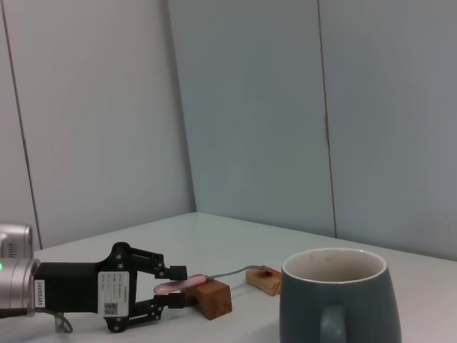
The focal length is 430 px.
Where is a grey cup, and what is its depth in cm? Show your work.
Position in the image: (334, 300)
Edges: (280, 295), (395, 295)
Size in pixels = 395 - 280 = 115 px
Actual size ≈ 8.1 cm
Depth = focal length × actual size / size in pixels = 430 × 8.1 / 115 = 30.3 cm
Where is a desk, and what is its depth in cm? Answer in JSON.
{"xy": [215, 232], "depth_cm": 80.3}
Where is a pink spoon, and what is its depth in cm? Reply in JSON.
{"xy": [207, 277], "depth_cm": 48.4}
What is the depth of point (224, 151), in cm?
88.5
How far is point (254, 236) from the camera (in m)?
0.752
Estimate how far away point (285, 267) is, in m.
0.330
